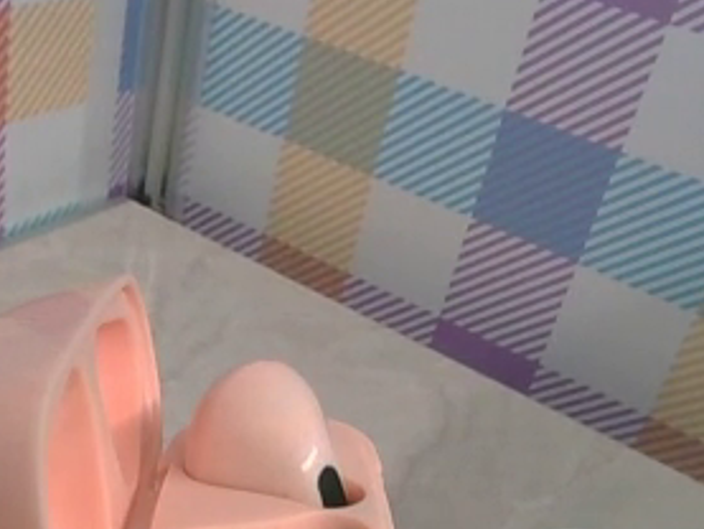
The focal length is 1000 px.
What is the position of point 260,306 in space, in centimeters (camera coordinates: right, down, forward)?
(-6.9, 3.2, 74.1)

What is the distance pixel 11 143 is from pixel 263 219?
0.758 ft

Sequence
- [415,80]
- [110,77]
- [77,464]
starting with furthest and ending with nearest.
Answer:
[110,77] → [415,80] → [77,464]

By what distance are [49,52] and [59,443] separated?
2.398ft

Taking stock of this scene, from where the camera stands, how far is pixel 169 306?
2.337 ft

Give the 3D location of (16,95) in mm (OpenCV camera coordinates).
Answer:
(-253, -127, 741)

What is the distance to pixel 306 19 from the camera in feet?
2.64

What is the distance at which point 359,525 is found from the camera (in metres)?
0.08

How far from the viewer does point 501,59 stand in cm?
73.6

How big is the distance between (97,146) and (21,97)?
11.0 centimetres

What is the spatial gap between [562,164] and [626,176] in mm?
45

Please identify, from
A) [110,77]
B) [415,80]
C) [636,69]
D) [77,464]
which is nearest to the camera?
[77,464]

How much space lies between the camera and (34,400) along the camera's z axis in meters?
0.07

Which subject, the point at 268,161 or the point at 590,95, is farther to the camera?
the point at 268,161

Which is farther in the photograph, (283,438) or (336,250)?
(336,250)

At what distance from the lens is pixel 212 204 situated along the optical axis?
35.79 inches

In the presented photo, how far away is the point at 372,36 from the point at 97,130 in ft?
0.80

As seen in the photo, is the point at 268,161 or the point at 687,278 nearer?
the point at 687,278

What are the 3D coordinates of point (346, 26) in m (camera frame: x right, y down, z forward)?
(-0.006, -0.183, 0.791)

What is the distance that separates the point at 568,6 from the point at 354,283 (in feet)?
0.93

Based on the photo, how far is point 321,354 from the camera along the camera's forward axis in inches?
27.61

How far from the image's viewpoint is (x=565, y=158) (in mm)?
733

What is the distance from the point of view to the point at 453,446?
64.2cm
